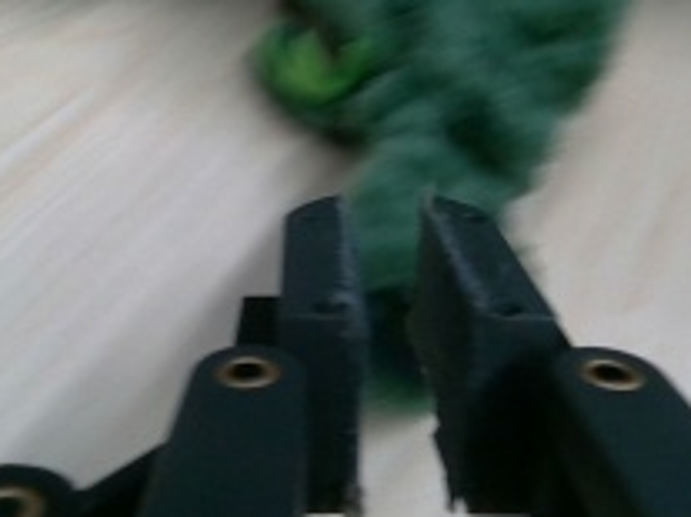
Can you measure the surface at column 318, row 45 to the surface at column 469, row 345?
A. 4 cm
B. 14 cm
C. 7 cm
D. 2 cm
B
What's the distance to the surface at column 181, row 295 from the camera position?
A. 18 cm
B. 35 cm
A
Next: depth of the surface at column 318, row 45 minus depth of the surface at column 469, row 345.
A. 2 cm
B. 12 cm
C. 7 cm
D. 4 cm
B
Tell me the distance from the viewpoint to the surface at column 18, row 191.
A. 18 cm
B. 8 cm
A
